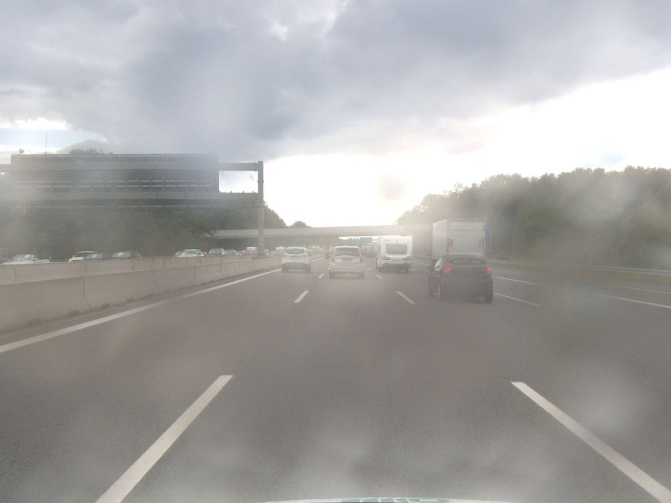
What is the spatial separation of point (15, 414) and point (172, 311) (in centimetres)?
1049

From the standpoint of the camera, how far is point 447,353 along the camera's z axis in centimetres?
1014

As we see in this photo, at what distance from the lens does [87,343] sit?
11009 mm

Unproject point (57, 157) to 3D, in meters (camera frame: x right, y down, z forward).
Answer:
(-28.52, -9.16, 70.55)

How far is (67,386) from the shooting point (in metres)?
7.69

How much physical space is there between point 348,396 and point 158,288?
54.1ft

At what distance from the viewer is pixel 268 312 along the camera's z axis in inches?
664

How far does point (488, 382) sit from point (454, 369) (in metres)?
1.16

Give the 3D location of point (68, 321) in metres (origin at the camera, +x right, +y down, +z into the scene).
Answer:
(-5.59, 1.40, 14.41)

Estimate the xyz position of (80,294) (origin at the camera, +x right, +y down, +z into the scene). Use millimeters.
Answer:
(-6025, 974, 16242)

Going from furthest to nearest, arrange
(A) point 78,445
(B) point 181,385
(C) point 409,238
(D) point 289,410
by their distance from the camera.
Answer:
(C) point 409,238, (B) point 181,385, (D) point 289,410, (A) point 78,445

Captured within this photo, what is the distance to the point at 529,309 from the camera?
18069 mm

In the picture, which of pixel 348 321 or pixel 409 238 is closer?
pixel 348 321

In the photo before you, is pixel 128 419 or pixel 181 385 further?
pixel 181 385

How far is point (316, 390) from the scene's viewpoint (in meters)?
7.36

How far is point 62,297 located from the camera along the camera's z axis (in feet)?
49.9

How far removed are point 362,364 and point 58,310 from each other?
834cm

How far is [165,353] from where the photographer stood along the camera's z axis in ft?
32.9

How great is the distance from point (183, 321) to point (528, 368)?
8.02 m

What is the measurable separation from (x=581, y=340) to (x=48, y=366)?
8.65m

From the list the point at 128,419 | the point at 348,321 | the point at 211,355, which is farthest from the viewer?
the point at 348,321

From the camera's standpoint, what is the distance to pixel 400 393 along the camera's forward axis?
724cm

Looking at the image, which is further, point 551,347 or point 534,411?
point 551,347
